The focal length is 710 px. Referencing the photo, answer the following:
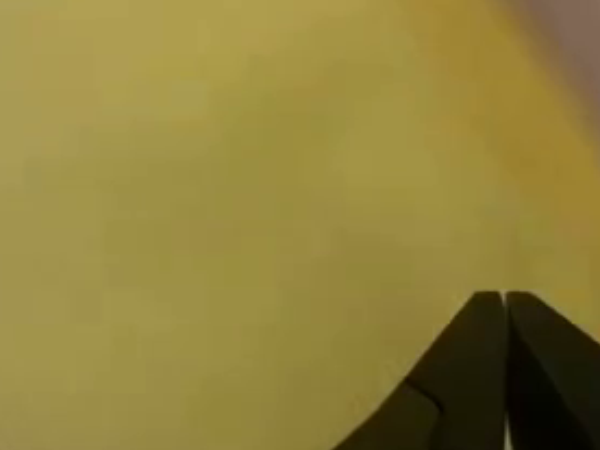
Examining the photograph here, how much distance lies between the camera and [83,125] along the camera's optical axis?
0.134 m

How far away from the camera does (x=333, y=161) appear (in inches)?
5.01

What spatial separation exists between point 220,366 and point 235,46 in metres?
0.056

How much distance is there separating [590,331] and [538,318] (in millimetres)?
37

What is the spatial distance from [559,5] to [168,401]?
3.91 inches

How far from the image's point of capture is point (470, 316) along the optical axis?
0.093 metres

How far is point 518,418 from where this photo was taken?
0.283 ft

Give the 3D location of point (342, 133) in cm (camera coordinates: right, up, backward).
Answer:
(0.8, 1.6, -12.7)

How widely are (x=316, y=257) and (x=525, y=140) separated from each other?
43mm

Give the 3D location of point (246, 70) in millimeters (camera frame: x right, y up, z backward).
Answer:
(-9, 28, -130)

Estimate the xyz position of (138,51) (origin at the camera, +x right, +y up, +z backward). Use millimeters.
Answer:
(-28, 31, -132)

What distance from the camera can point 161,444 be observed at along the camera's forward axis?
130 mm

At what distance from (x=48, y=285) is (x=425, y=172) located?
6.8cm

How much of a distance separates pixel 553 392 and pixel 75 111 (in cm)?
9.7

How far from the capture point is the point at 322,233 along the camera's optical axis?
0.417 feet

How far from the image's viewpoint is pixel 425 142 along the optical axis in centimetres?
12.5

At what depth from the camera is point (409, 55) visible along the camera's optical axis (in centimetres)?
12.6

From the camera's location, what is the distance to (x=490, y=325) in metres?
0.090
